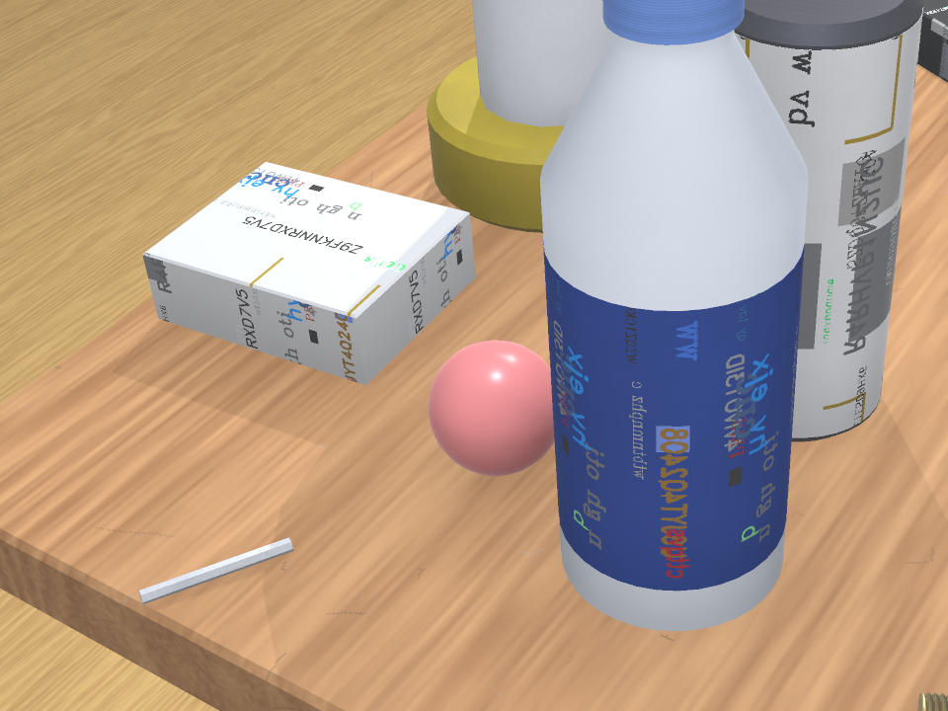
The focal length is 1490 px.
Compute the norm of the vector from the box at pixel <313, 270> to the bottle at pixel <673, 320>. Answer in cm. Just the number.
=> 18.8
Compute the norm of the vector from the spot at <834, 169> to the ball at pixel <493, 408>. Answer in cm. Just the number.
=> 11.3
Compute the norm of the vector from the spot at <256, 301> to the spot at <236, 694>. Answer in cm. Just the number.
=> 13.9
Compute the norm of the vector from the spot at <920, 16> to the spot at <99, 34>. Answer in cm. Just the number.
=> 241.1
